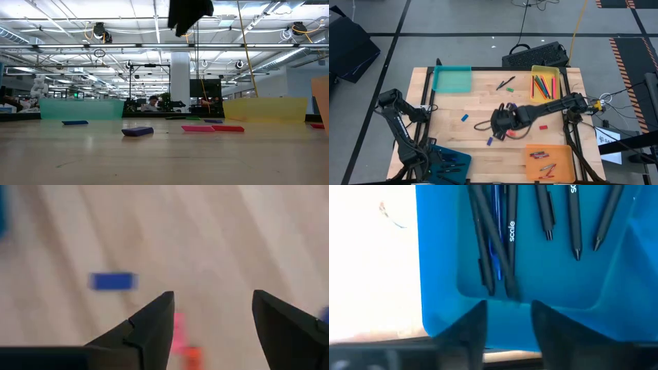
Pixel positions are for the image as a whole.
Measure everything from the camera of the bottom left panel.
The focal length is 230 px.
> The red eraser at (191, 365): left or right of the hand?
left
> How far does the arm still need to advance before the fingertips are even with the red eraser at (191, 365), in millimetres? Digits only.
113
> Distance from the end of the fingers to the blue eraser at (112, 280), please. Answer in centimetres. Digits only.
19.9
